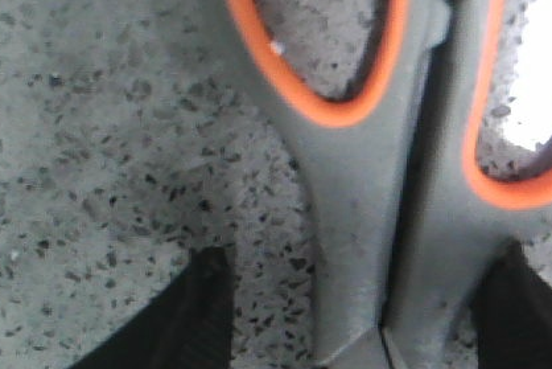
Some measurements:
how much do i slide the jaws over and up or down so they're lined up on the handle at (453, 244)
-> Right: 1.7 cm; up: 0.7 cm.
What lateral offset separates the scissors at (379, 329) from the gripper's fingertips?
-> Right: 0.4 cm.
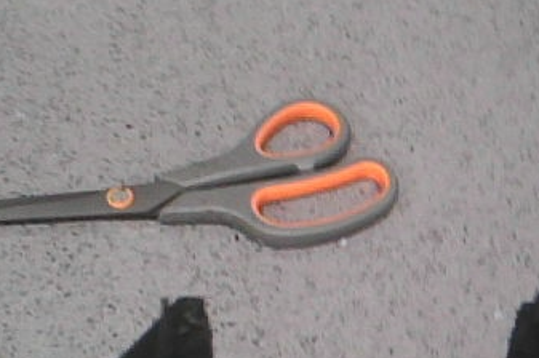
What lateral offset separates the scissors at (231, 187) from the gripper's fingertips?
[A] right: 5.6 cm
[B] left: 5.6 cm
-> [B]
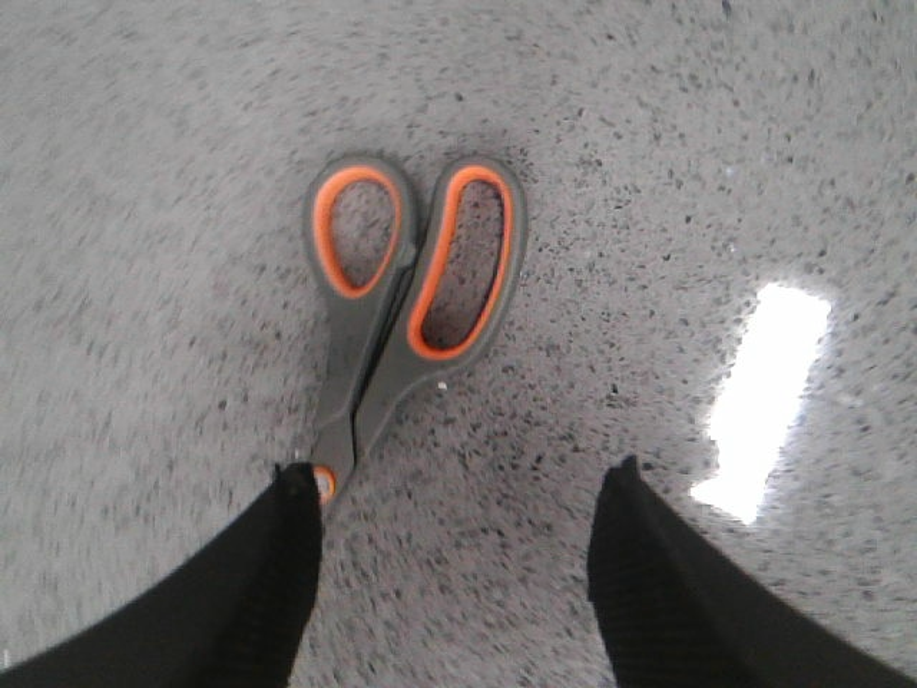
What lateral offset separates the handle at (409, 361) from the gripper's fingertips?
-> Left: 1.5 cm.
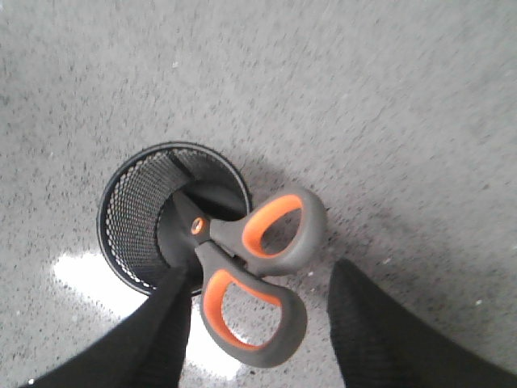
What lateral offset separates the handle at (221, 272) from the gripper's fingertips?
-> Left: 1.8 cm.
